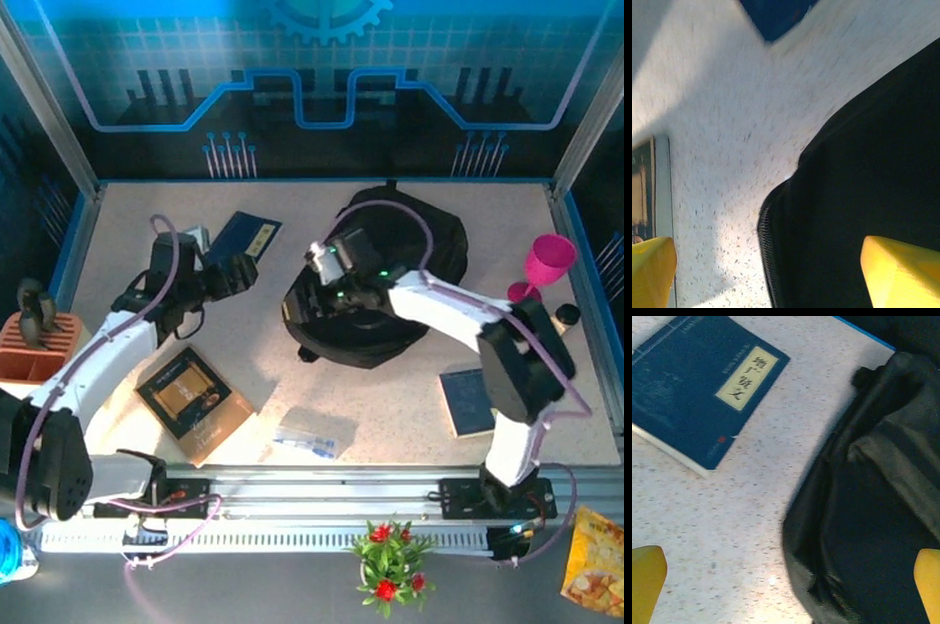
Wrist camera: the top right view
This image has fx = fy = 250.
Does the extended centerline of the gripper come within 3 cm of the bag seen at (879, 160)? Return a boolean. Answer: False
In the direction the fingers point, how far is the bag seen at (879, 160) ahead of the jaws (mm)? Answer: About 71 mm, forward only.
